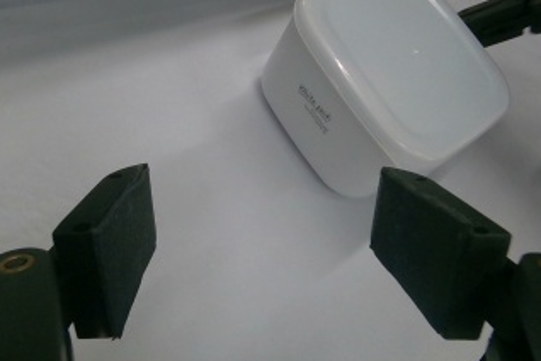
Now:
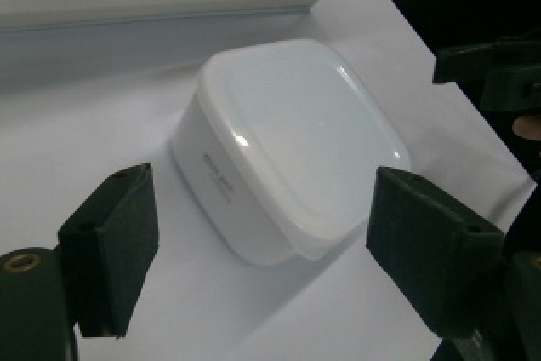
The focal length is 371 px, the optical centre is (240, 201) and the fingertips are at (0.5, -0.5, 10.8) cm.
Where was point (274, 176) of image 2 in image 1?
[376, 100]
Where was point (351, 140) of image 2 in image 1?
[447, 66]
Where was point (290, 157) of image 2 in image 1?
[390, 83]
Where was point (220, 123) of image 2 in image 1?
[321, 51]
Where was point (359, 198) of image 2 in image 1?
[461, 120]
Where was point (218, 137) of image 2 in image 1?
[319, 65]
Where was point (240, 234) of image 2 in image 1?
[334, 165]
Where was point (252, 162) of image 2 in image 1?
[355, 87]
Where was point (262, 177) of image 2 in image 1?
[366, 101]
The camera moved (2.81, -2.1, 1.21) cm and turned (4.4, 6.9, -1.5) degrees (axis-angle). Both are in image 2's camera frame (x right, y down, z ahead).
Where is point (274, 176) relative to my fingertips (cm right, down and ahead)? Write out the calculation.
Same point in image 1: (376, 100)
Lens distortion: small
Without the rotation = (376, 100) rotated by (-4.4, -6.9, 1.5) degrees = (327, 136)
Parallax in x = 327 - 274 = 53 px
Pixels from centre = 327 - 240 = 87 px
Depth = (focal length · move right - pixels from centre · move ahead) / parallax = (371 · 2.81 - 87 · 1.21) / 53 = (1042.51 - 105.27) / 53 = 937.24 / 53 = 17.7 cm
Right of the camera = (x - centre x) · depth / focal length = (274 - 240) · 17.7 / 371 = 1.6 cm
Down from the camera = (y - centre y) · depth / focal length = (176 - 201) · 17.7 / 371 = -1.2 cm
From the fingertips = (right, down, depth) - fingertips = (1.6, -1.2, 17.7) - (0.5, -0.5, 10.8) = (1.1, -0.7, 6.9) cm
Between the fingers? no
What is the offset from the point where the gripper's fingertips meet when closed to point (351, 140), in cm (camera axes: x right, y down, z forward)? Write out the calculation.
Same point in image 1: (447, 66)
Lens distortion: small
Without the rotation = (447, 66) rotated by (-4.4, -6.9, 1.5) degrees = (391, 108)
Parallax in x = 391 - 351 = 40 px
Pixels from centre = 391 - 240 = 151 px
Depth = (focal length · move right - pixels from centre · move ahead) / parallax = (371 · 2.81 - 151 · 1.21) / 40 = (1042.51 - 182.71) / 40 = 859.8 / 40 = 21.5 cm
Right of the camera = (x - centre x) · depth / focal length = (351 - 240) · 21.5 / 371 = 6.4 cm
Down from the camera = (y - centre y) · depth / focal length = (140 - 201) · 21.5 / 371 = -3.5 cm
From the fingertips = (right, down, depth) - fingertips = (6.4, -3.5, 21.5) - (0.5, -0.5, 10.8) = (5.9, -3.0, 10.7) cm
Between the fingers? no
